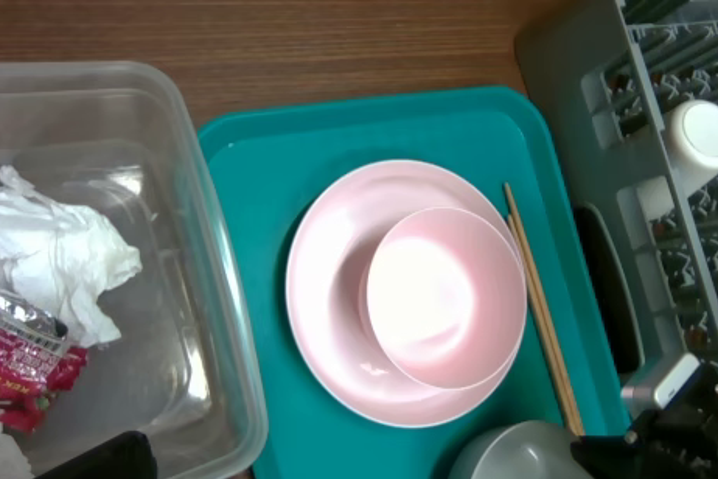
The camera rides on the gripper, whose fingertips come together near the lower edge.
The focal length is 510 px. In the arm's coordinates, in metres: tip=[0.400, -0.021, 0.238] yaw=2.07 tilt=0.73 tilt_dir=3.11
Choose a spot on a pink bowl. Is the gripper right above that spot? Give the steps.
Pink bowl: pixel (446, 290)
Where the gripper would land: (261, 401)
Offset right in the image ~ 0.147 m
Offset up in the image ~ 0.071 m
Image right, in the arm's axes = (cos(yaw), sin(yaw)) = (cos(2.07), sin(2.07)) = (-0.479, 0.878)
Image up, in the arm's axes = (-sin(yaw), cos(yaw)) = (-0.878, -0.479)
Move = offset right * image right + offset up * image up = 0.147 * (-0.479, 0.878) + 0.071 * (-0.878, -0.479) = (-0.133, 0.095) m
Goal = tip + move = (0.400, -0.021) + (-0.133, 0.095) = (0.267, 0.074) m
Distance to move = sqrt((-0.133)**2 + 0.095**2) = 0.163 m
Lined up (within 0.02 m)? 0.163 >= 0.02, so no
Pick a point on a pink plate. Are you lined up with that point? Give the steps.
Pink plate: pixel (390, 188)
Where the gripper would land: (261, 401)
Offset right in the image ~ 0.098 m
Offset up in the image ~ 0.140 m
Image right, in the arm's axes = (cos(yaw), sin(yaw)) = (cos(2.07), sin(2.07)) = (-0.479, 0.878)
Image up, in the arm's axes = (-sin(yaw), cos(yaw)) = (-0.878, -0.479)
Move = offset right * image right + offset up * image up = 0.098 * (-0.479, 0.878) + 0.140 * (-0.878, -0.479) = (-0.170, 0.019) m
Goal = tip + move = (0.400, -0.021) + (-0.170, 0.019) = (0.230, -0.002) m
Distance to move = sqrt((-0.170)**2 + 0.019**2) = 0.171 m
Lined up (within 0.02 m)? 0.171 >= 0.02, so no
